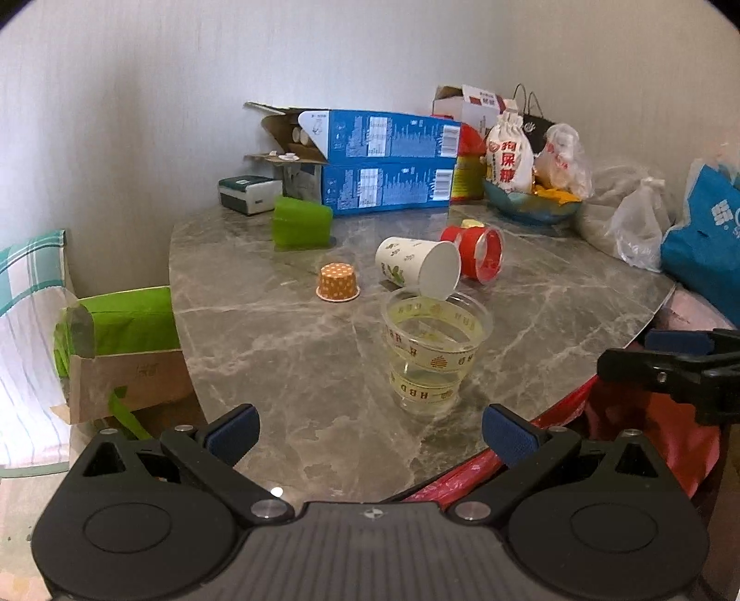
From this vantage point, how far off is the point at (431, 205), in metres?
0.719 m

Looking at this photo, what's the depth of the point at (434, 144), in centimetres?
63.8 cm

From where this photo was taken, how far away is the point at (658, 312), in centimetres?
45.5 cm

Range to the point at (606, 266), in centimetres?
52.5 cm

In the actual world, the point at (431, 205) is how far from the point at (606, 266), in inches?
15.5 in

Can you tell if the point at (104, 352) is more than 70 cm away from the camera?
No

